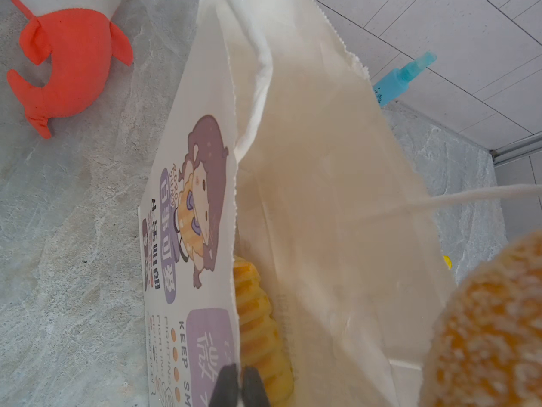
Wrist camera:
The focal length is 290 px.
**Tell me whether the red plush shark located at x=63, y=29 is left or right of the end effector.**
Left

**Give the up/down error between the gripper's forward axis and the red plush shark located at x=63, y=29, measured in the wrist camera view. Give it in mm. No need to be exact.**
Up: 111mm

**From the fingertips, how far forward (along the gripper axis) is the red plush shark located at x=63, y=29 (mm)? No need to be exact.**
281mm

